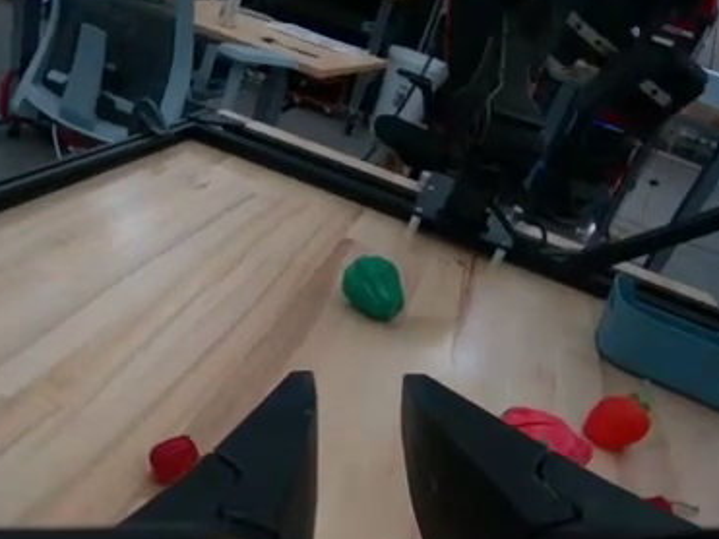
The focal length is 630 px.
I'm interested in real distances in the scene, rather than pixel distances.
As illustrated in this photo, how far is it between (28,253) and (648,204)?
3.799 m

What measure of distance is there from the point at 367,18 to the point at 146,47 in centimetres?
298.8

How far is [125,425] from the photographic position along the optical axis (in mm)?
341

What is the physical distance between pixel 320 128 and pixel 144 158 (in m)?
3.021

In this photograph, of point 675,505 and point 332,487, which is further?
point 675,505

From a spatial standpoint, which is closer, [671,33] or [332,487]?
[332,487]

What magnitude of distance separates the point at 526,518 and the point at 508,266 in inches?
28.47

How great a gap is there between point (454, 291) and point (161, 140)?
15.35 inches

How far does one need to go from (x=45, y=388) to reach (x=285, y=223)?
35.8 centimetres

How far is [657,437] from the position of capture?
52.9 centimetres

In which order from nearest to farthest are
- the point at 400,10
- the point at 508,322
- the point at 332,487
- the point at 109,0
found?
the point at 332,487 < the point at 508,322 < the point at 109,0 < the point at 400,10

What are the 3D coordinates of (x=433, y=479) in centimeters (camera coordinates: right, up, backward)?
(1.0, -3.0, -8.9)

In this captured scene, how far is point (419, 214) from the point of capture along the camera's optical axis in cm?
77.3

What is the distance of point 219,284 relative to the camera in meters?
0.514

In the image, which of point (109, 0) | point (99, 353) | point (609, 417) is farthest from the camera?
point (109, 0)

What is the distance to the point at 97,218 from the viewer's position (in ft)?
1.784

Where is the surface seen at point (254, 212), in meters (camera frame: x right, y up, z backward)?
(-0.113, 0.061, -0.669)

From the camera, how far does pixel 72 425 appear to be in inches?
12.93

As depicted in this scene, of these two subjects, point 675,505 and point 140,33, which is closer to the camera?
point 675,505

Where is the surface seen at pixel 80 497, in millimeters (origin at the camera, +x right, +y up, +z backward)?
(-137, -112, -291)

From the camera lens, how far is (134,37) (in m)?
1.647

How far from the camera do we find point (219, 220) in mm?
622

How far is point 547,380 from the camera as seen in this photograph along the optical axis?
54.9cm
